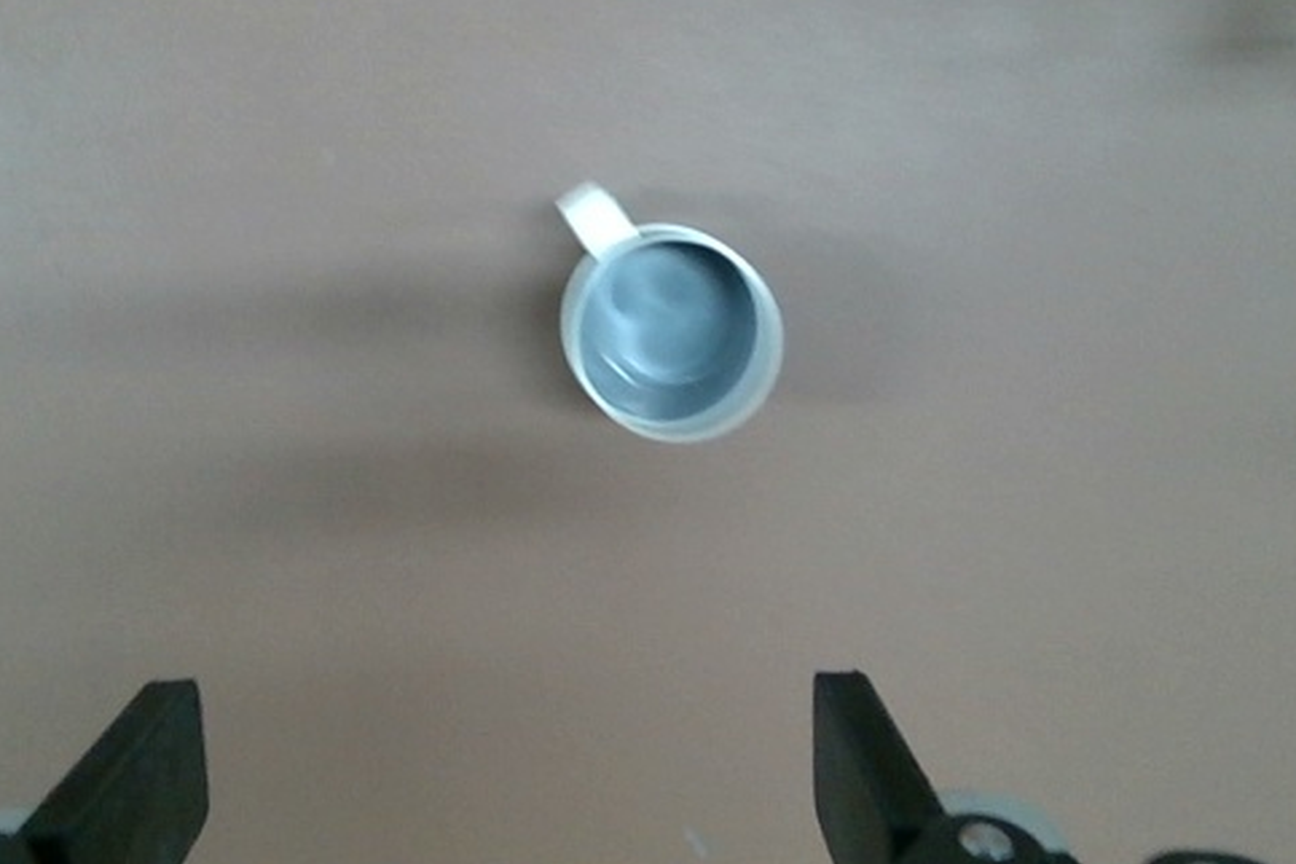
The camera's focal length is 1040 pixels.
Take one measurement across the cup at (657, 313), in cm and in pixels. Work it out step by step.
Physical size ≈ 9.3 cm
Edge pixels: (561, 315), (778, 311)
Size in the image = √((778 − 561)² + (315 − 311)²) = 217 px
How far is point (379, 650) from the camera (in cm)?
53.5
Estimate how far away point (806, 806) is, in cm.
53.1
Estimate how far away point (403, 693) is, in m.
0.537
